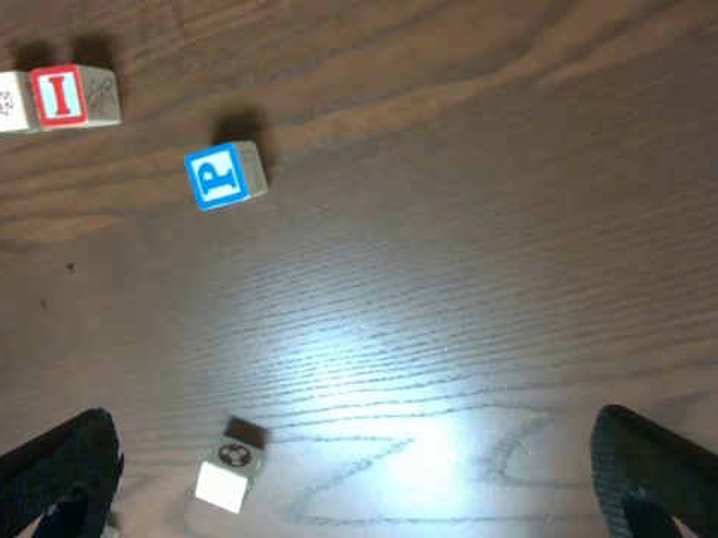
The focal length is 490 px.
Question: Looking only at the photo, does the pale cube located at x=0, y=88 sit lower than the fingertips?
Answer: no

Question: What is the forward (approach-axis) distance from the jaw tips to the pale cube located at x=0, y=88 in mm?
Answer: about 205 mm

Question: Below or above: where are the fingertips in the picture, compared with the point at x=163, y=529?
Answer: above

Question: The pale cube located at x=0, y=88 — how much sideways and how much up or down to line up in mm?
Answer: left 190 mm, then up 51 mm

